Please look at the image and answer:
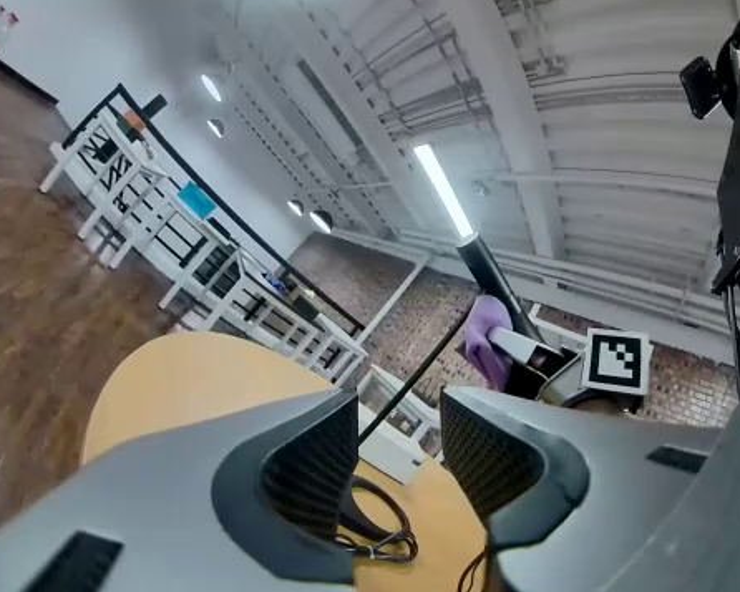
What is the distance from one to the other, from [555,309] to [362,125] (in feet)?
10.031

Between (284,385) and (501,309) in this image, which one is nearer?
(501,309)

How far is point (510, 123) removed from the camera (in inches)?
51.74

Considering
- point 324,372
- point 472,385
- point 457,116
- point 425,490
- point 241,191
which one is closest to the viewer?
point 425,490

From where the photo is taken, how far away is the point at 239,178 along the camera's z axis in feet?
14.614

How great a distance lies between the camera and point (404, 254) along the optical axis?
14.068 feet

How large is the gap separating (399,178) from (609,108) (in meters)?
2.450

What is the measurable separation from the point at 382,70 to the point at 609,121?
2.122m

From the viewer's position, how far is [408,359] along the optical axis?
123.79 inches

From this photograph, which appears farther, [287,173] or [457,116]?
[287,173]

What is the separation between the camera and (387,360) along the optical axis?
3325 millimetres

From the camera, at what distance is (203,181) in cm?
219.3

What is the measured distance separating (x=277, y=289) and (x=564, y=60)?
274.0 cm

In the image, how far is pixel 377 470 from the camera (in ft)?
1.762

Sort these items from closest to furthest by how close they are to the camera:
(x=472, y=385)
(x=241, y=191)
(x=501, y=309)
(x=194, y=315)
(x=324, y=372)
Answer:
(x=501, y=309), (x=194, y=315), (x=472, y=385), (x=324, y=372), (x=241, y=191)

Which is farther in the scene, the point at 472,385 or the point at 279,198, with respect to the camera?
the point at 279,198

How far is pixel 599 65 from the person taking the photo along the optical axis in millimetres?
743

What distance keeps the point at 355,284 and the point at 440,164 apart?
9.952ft

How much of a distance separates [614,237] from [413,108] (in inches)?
94.80

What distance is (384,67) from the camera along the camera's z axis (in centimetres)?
187.1

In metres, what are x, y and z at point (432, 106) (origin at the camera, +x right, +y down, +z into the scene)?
(0.570, -1.830, 1.965)

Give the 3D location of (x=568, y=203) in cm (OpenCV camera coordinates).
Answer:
(184.0, -82.5, 180.3)

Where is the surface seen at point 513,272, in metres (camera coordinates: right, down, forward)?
(1.810, -0.259, 2.859)
